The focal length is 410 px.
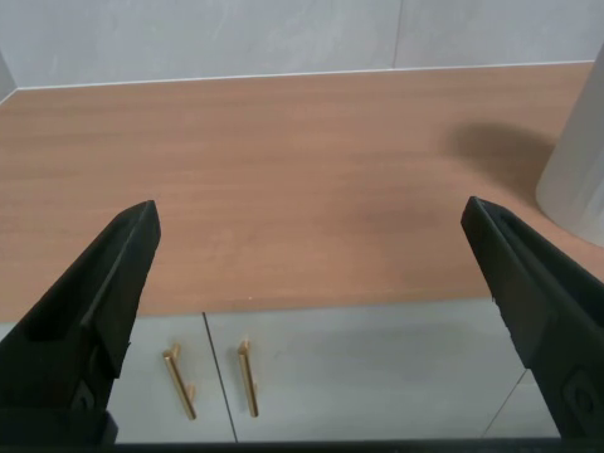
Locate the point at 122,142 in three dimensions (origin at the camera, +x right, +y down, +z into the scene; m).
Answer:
(-0.286, -0.134, 0.646)

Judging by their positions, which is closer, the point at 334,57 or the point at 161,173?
the point at 161,173

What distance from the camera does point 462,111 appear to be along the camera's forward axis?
730 mm

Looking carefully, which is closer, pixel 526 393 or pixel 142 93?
pixel 526 393

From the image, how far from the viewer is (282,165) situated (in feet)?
1.935

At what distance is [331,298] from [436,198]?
8.53 inches

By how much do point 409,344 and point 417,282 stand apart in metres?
0.102

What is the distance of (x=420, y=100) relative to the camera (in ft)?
2.524

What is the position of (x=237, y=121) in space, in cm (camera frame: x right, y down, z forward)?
(-11.1, -18.0, 70.2)

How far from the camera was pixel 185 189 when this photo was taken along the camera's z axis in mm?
546

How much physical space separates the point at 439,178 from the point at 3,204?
22.96 inches

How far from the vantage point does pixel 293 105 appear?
0.752m

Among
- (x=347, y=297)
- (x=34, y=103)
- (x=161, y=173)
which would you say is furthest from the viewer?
(x=34, y=103)

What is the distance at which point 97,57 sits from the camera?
2.634 ft

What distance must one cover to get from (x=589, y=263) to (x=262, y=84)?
632 millimetres

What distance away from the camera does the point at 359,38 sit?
0.834 metres

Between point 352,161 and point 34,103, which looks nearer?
point 352,161

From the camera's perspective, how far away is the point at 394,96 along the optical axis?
2.559 feet

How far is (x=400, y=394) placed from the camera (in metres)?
0.586

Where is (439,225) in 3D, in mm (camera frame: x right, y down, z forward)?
(161, -1, 489)

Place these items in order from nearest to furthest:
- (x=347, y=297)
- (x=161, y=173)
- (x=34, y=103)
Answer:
(x=347, y=297) → (x=161, y=173) → (x=34, y=103)

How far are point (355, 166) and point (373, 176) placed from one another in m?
0.032

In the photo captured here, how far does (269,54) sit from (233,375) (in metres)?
0.629
